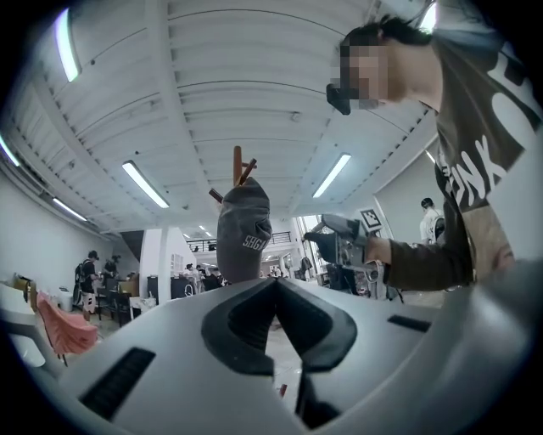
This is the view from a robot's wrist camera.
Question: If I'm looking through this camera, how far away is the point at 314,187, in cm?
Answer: That's 289.3 centimetres.

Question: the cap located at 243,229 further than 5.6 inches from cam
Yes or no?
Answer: Yes

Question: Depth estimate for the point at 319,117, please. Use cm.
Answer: 139.3 centimetres or so.

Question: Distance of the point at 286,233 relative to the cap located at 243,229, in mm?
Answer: About 5061 millimetres, straight-line.

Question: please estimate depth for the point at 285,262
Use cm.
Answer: 529.7 centimetres or so.

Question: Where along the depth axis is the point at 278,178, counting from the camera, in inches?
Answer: Close to 97.0 inches.

